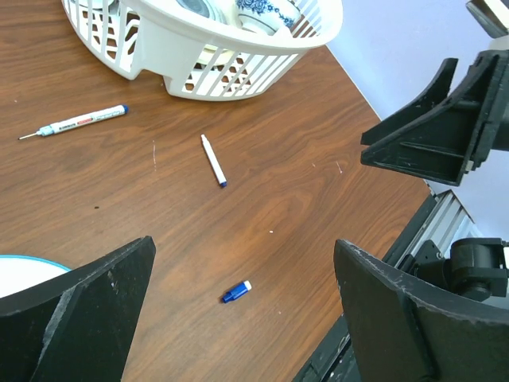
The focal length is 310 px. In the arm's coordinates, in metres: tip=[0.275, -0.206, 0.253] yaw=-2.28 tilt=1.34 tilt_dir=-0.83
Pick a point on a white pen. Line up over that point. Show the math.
White pen: pixel (212, 159)
Spot straight below the gripper: (150, 303)
Gap right in the image ≈ 0.056 m
Gap up in the image ≈ 0.199 m
Image right, in the arm's axes = (cos(yaw), sin(yaw)) = (cos(-2.28), sin(-2.28)) = (-0.651, -0.759)
Image up, in the arm's axes = (-sin(yaw), cos(yaw)) = (0.759, -0.651)
Move = gap right · image right + gap up · image up = 0.056 · (-0.651, -0.759) + 0.199 · (0.759, -0.651) = (0.115, -0.172) m
Goal = tip + move = (0.275, -0.206) + (0.115, -0.172) = (0.390, -0.378) m
Length of the move = √(0.115² + (-0.172)²) = 0.207 m
Lined up before moving (within 0.02 m)? 0.207 ≥ 0.02, so no
